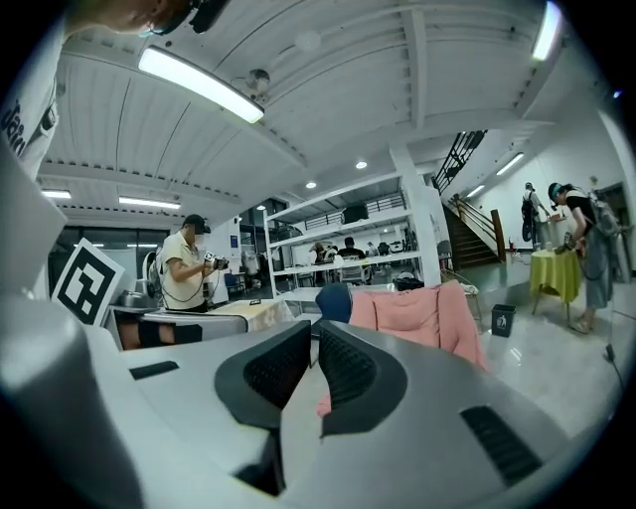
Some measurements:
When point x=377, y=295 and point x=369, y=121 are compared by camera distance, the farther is point x=369, y=121.
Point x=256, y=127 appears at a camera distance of 1.5 metres.
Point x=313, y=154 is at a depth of 2.4 metres.
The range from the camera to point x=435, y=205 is 3.1 metres.
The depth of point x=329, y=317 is 1.6 metres.
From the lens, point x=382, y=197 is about 2.0 metres away.
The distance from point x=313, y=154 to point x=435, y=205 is 3.1 metres.
